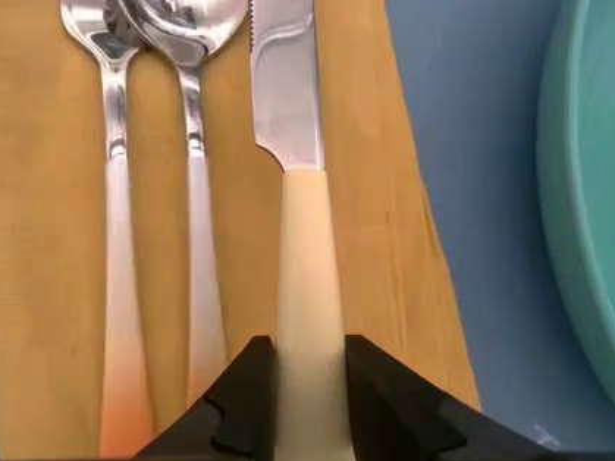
fingertips to the orange napkin seen at (21, 220) along approach axis: 2 cm
gripper aim correction toward the orange napkin seen at (21, 220): 7 cm to the left, then 3 cm up
remaining stroke from the gripper tips to the knife seen at (282, 88): 3 cm
Tool tip up/down in camera frame to the knife seen at (282, 88): up
